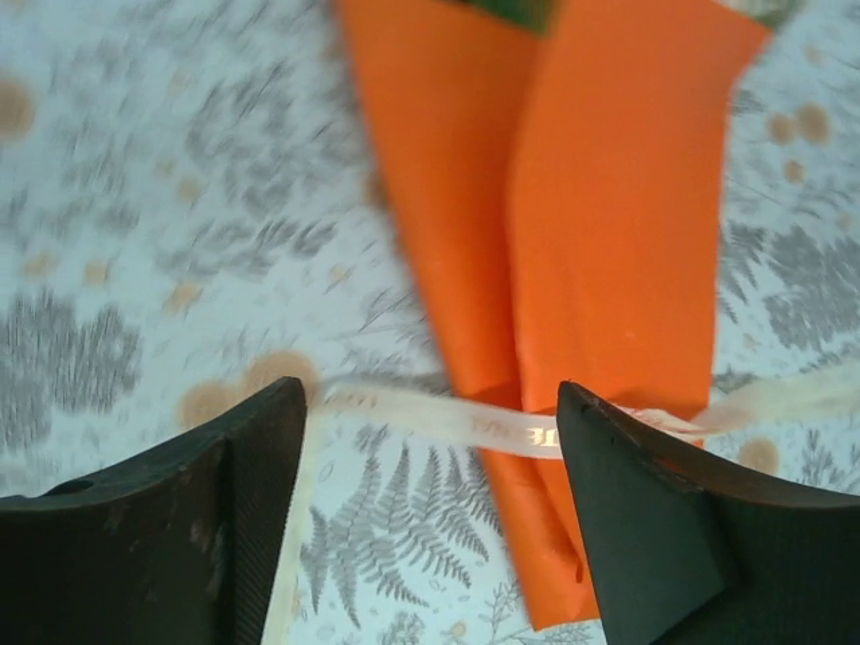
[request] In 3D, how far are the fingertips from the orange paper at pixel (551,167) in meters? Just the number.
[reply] 0.189
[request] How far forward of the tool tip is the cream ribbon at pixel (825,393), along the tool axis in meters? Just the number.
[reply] 0.159
